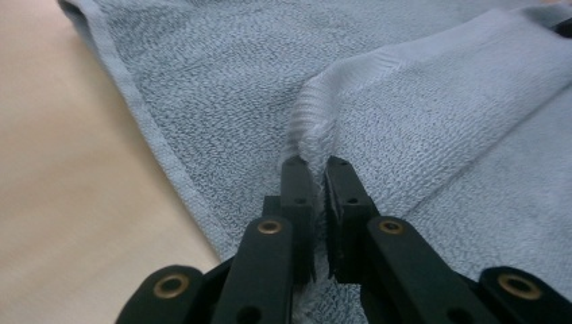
Say how much deeper the surface at [511, 236] sits than the surface at [174, 247]. Reply in plain English.

Depth-wise, the surface at [511, 236] exceeds the surface at [174, 247] by 0.040 meters.

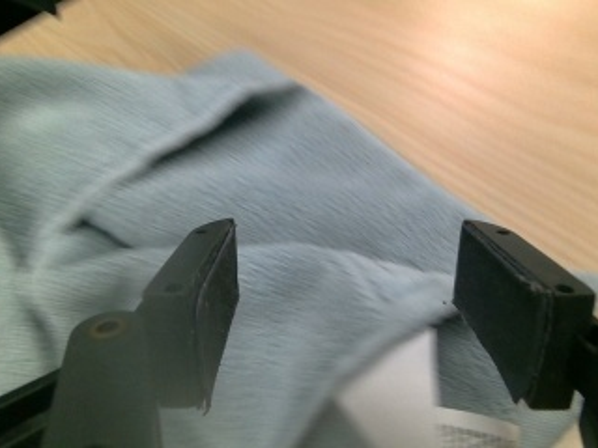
Say how much deeper the surface at [187, 19] sits than the surface at [570, 28]. Reply in plain English.

Depth-wise, the surface at [187, 19] exceeds the surface at [570, 28] by 0.122 meters.

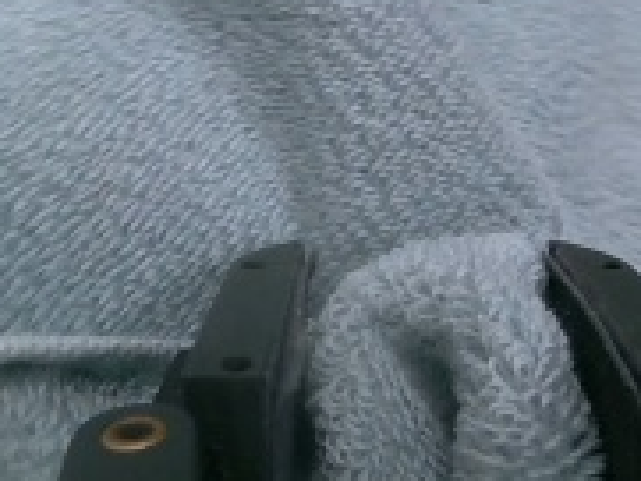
Say how much deeper the surface at [69, 132] sits than the surface at [47, 443]. Reply in plain English.

Depth-wise, the surface at [69, 132] exceeds the surface at [47, 443] by 0.024 meters.

